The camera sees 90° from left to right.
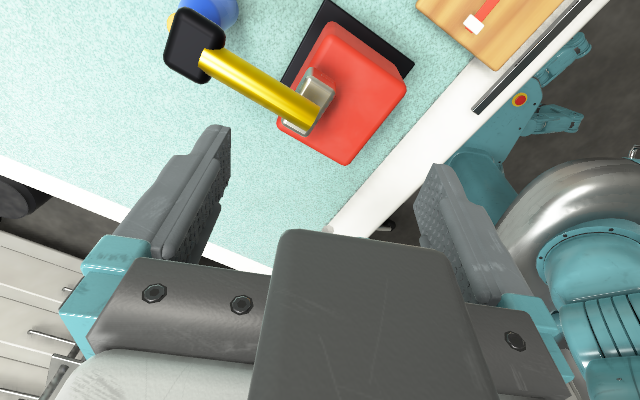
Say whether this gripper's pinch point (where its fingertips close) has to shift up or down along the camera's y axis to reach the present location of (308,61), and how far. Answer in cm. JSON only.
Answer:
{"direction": "up", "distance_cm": 18.8}

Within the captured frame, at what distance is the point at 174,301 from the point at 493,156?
1.352m

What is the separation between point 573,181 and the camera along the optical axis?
485mm

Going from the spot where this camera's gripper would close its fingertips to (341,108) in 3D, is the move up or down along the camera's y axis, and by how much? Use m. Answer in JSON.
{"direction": "up", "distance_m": 0.119}

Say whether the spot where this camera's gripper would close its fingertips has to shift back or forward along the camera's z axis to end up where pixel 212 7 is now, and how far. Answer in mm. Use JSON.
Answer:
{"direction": "forward", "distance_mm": 249}

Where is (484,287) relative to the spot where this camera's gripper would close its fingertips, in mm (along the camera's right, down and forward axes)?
(45, 42, -60)

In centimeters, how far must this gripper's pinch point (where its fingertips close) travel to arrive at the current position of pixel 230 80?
25.3

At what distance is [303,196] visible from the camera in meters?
0.724

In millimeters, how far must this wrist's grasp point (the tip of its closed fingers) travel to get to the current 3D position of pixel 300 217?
610

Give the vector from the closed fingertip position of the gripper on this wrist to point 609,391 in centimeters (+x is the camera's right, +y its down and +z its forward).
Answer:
(27.4, 19.9, 15.1)

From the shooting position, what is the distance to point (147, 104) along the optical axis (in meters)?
0.604

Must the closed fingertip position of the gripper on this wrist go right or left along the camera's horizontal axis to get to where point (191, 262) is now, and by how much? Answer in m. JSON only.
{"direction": "left", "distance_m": 0.049}

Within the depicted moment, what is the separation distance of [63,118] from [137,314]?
0.756 m

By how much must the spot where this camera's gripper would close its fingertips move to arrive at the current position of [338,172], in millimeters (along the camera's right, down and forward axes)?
(35, -43, 524)

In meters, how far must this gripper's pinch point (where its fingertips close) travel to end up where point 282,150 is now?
0.510

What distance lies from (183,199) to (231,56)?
29.8cm

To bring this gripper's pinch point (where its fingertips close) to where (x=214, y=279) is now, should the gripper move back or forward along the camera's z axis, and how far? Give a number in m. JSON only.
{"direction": "back", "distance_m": 0.087}

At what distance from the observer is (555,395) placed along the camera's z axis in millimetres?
64

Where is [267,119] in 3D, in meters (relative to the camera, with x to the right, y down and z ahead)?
(-0.100, -0.154, 0.614)

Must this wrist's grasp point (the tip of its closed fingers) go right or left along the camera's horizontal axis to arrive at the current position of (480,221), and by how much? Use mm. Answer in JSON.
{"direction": "right", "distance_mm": 56}
